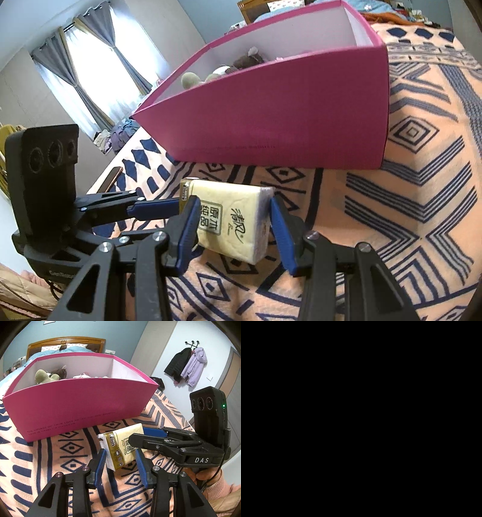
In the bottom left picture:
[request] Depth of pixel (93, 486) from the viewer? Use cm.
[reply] 6.3
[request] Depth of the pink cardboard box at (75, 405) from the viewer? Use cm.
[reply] 11.9
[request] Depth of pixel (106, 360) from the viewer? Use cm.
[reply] 27.7
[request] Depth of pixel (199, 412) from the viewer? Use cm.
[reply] 11.4
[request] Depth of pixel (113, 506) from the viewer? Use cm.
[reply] 10.0
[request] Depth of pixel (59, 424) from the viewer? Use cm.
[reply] 12.8
